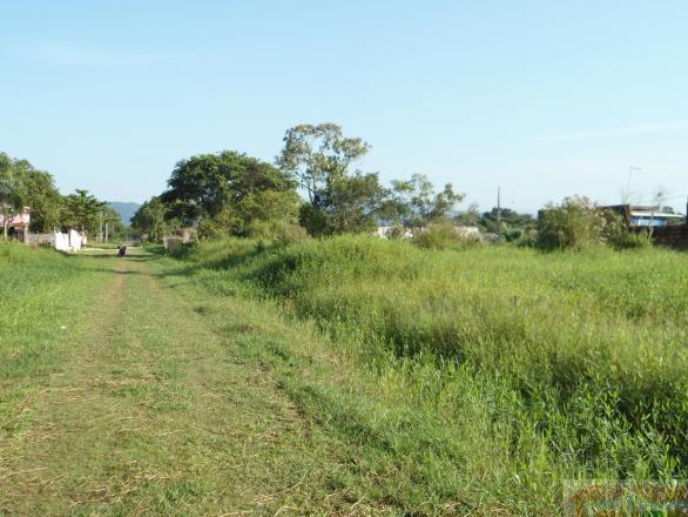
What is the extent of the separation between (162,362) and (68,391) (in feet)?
4.24

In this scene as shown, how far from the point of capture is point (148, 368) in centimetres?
622

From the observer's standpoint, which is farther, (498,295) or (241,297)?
(241,297)

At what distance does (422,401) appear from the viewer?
4932 millimetres

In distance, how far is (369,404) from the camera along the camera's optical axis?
4821mm

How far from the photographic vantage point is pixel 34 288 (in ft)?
39.7

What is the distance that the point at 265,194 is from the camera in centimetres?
3728

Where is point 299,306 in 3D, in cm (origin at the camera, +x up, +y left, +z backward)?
(-95, 88, -1105)

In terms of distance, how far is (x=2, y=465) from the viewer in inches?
144

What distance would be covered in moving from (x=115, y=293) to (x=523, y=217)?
59.1 meters

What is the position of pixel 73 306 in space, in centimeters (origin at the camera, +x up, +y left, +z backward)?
(-93, 526, -1066)

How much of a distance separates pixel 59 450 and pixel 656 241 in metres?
21.2

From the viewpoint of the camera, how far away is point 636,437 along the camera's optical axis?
3.81 m

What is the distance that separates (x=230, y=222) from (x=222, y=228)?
86 centimetres

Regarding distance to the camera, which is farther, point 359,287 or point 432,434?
point 359,287

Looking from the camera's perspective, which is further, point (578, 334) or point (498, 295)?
point (498, 295)

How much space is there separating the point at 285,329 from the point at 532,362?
4092 mm

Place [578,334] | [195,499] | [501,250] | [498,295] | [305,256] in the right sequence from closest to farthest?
[195,499] → [578,334] → [498,295] → [305,256] → [501,250]

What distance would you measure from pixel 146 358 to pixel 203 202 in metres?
41.7

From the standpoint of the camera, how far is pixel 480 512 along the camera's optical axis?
122 inches

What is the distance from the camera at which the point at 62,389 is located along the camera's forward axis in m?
5.35

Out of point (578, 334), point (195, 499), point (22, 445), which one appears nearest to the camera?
point (195, 499)

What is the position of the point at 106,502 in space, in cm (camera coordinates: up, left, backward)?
(-142, 139, -318)
